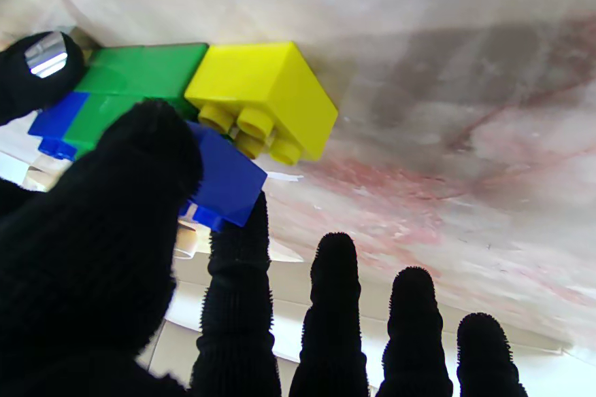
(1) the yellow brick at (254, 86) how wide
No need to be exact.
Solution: 45 mm
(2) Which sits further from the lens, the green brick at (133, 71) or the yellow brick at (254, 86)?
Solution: The green brick
